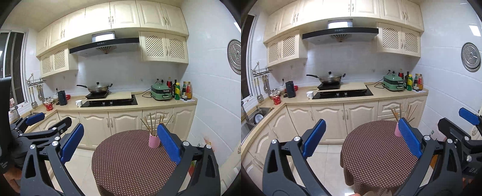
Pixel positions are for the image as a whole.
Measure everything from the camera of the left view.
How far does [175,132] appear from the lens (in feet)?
3.66

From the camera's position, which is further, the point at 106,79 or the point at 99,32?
the point at 106,79

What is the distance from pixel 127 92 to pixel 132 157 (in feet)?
3.33

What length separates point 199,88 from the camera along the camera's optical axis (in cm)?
89.9

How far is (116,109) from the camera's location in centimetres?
105.8

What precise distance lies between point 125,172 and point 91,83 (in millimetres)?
1470

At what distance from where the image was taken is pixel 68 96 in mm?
1600

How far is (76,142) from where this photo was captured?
0.09 m

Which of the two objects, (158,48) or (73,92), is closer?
(158,48)

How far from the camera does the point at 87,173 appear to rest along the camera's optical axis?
88.0cm

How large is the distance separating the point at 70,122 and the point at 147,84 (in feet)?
4.91

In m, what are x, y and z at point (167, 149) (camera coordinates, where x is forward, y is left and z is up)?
(0.087, -0.055, -0.059)

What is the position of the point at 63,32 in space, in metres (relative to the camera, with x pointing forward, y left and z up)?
(0.937, 0.864, 0.995)

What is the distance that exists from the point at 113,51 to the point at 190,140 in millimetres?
1913

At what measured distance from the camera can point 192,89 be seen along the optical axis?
40.99 inches

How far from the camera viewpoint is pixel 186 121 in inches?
41.55

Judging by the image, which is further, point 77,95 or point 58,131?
point 77,95

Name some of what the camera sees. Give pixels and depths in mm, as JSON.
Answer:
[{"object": "hob", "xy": [110, 102], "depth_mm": 1161}, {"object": "pink cup", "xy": [154, 142], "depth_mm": 517}, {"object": "black kettle", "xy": [62, 97], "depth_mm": 1256}, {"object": "L-shaped counter", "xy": [144, 104], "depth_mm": 1095}, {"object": "green cooker", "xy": [161, 92], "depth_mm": 1103}, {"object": "lidded wok", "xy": [98, 89], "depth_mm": 1222}]
